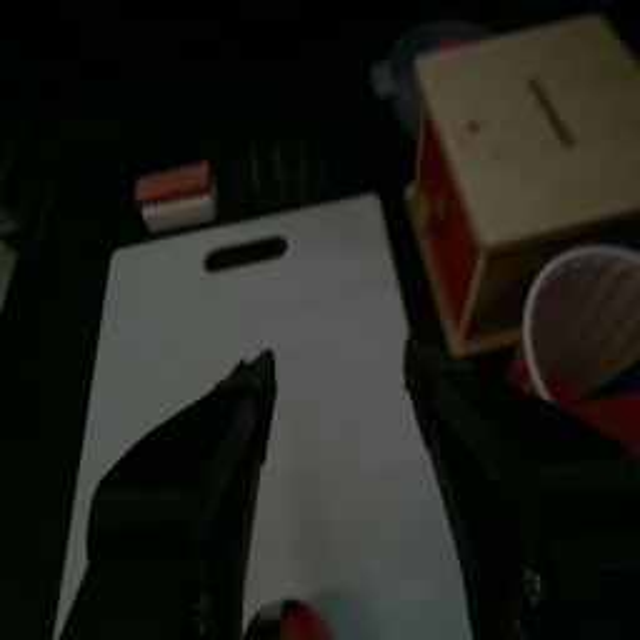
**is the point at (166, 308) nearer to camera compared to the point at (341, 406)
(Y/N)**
N

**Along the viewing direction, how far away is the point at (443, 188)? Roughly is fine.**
Roughly 302 mm

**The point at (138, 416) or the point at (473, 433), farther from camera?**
The point at (138, 416)

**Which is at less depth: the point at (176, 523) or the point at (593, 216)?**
The point at (176, 523)

